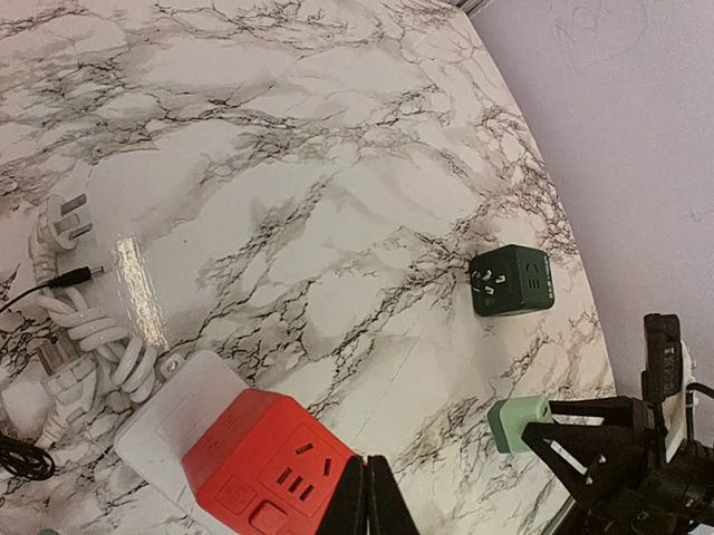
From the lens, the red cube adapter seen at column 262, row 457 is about 13.1 centimeters away.
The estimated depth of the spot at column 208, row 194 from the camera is 23.2 centimeters.
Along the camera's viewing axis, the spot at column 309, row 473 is 14.0 centimeters out.
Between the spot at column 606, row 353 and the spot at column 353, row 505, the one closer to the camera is the spot at column 353, row 505.
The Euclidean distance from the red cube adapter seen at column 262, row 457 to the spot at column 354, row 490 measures 7.3 centimeters.
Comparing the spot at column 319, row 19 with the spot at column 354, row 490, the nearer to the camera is the spot at column 354, row 490.
